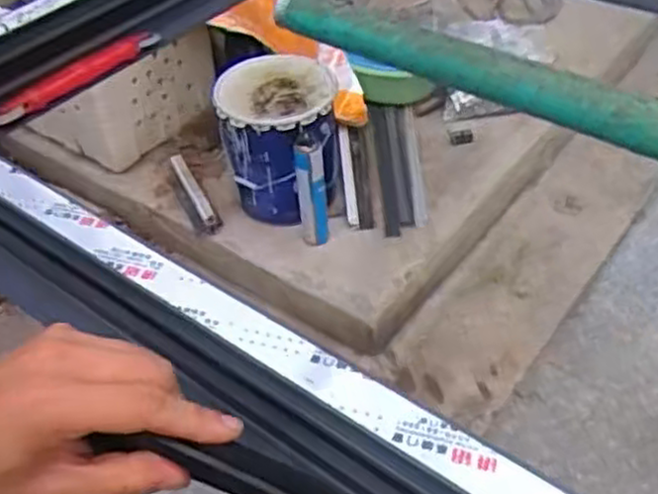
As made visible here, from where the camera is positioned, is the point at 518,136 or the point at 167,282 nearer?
the point at 167,282

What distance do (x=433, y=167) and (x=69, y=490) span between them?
184.1 cm

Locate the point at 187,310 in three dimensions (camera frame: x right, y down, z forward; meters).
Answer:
(-0.077, 0.034, 0.410)

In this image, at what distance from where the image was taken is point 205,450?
0.348 m

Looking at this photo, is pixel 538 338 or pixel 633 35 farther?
pixel 633 35

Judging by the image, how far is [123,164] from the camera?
209.3 cm

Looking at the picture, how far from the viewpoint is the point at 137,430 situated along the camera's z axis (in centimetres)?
33.5

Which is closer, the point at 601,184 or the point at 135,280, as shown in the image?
the point at 135,280

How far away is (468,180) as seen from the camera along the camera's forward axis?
2.058 m

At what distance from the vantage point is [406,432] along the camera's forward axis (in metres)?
0.346

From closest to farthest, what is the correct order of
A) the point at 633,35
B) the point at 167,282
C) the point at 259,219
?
1. the point at 167,282
2. the point at 259,219
3. the point at 633,35

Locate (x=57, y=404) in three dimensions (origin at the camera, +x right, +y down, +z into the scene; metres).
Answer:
(-0.114, 0.066, 0.320)

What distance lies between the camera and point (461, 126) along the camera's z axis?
2.208m

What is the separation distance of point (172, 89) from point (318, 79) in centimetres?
57.6

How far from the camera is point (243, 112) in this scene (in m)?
1.768

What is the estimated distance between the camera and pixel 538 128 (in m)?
2.068

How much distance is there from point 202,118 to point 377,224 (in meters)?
0.593

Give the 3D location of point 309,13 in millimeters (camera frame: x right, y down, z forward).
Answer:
(-23, -270, 862)

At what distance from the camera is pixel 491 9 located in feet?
8.959

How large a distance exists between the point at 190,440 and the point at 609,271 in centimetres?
177.9

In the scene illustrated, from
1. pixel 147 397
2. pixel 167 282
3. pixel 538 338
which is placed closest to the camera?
pixel 147 397

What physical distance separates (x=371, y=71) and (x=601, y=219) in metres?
0.762

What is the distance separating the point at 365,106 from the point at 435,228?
0.440m
